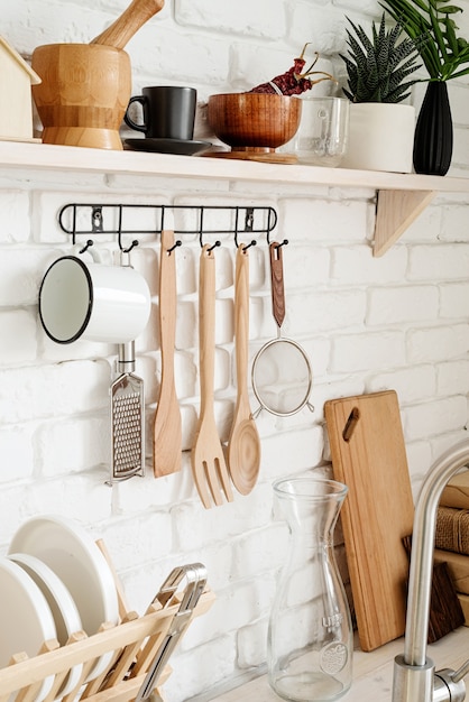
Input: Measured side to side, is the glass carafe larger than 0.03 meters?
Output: yes
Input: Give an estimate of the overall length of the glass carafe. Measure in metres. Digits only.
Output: 0.3
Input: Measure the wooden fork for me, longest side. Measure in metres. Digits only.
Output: 0.3
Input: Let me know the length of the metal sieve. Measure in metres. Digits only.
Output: 0.2
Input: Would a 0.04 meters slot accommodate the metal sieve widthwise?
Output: no
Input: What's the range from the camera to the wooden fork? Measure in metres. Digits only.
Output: 1.7
